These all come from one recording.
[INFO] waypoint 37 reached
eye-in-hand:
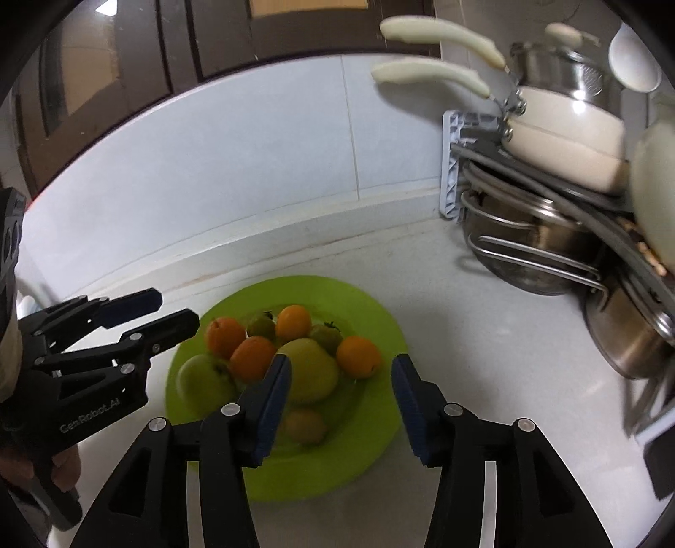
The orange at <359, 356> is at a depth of 0.181 metres.
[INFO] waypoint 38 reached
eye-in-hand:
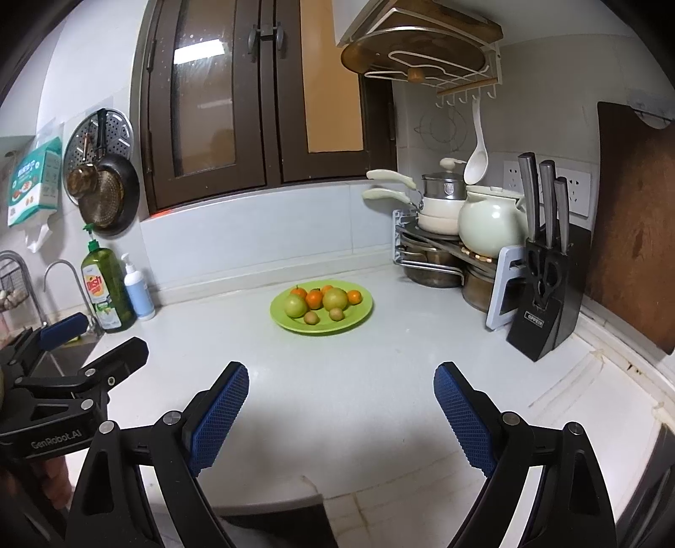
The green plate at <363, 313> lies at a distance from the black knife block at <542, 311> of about 0.337 metres.
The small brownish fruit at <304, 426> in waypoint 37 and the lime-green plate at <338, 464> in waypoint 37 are 0.035 metres apart.
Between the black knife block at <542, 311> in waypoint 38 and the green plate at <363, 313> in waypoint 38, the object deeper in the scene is the green plate.
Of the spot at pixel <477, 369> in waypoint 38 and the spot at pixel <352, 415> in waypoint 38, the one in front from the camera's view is the spot at pixel <352, 415> in waypoint 38.
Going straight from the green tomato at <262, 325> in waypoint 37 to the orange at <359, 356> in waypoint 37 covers 0.095 metres.
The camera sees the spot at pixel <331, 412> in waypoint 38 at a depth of 0.318 metres.
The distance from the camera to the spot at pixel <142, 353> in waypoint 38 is 0.119 metres.
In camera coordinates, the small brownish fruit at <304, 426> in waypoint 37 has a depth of 0.155 metres.
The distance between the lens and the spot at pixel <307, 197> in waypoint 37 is 0.319 metres.
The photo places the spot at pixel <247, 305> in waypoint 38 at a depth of 0.602 metres.
